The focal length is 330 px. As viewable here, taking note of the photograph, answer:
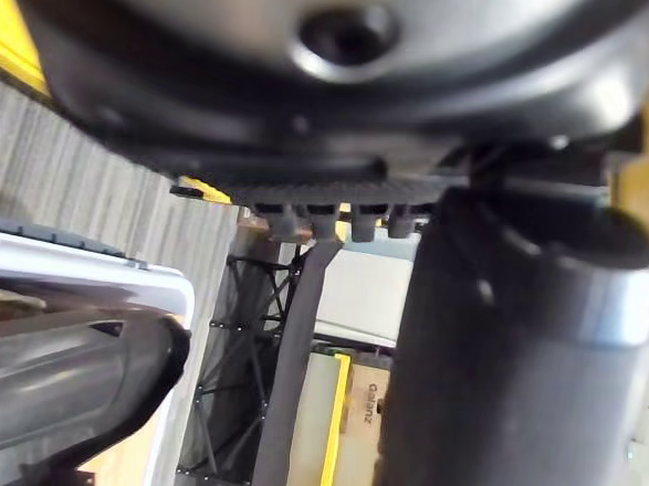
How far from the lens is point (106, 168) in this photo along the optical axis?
3.341 feet

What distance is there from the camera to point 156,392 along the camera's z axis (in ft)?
1.29

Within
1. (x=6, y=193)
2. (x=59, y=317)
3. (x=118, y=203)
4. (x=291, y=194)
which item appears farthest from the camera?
(x=118, y=203)

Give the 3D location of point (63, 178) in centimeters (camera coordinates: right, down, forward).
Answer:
(-65.7, -16.2, 89.3)

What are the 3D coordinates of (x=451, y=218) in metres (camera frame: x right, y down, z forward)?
(0.020, -0.004, 0.049)

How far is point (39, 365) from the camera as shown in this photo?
26.4 centimetres

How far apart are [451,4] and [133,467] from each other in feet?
1.69

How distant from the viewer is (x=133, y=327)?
0.36 m

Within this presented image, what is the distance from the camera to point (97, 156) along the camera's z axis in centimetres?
98.5

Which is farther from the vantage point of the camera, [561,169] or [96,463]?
[96,463]

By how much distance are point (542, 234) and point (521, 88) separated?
18 mm

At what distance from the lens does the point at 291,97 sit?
0.151ft

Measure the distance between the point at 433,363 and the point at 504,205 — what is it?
25 millimetres

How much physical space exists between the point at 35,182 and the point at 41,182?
12mm

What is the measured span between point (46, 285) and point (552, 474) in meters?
0.40

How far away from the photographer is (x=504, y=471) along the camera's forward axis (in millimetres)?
39

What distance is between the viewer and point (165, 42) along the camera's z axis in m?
0.04

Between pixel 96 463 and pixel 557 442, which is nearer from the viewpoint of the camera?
pixel 557 442

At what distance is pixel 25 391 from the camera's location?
0.833 ft

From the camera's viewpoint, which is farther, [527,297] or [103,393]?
[103,393]

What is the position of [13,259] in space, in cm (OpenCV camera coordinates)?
(-25.9, 1.4, 29.3)

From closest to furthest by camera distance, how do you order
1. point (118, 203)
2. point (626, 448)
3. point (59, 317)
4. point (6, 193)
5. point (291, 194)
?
point (626, 448), point (291, 194), point (59, 317), point (6, 193), point (118, 203)
